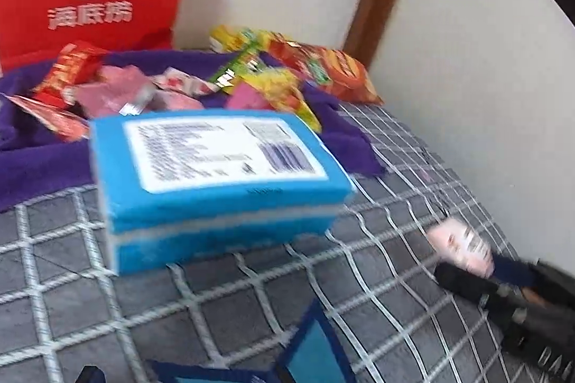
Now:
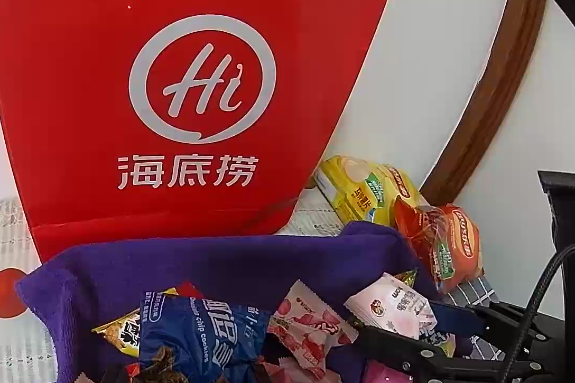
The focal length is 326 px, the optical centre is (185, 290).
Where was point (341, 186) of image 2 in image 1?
[224, 40]
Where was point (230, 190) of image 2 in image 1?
[119, 24]
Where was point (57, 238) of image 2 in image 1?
[15, 65]
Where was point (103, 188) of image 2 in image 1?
[41, 29]
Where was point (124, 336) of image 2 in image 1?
[48, 87]
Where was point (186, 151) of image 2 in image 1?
[85, 3]
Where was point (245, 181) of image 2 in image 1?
[127, 18]
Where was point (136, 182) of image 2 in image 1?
[60, 24]
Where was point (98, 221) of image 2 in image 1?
[39, 51]
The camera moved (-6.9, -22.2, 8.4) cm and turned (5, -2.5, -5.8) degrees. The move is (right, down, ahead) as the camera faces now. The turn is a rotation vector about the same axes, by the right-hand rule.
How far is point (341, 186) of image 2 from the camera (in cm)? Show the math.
Match in image 1: (224, 40)
Lens distortion: too large to triangulate
Depth by eye: about 33.9 cm
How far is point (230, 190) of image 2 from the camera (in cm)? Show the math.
Match in image 1: (119, 24)
Lens distortion: too large to triangulate
Depth by eye: about 23.0 cm
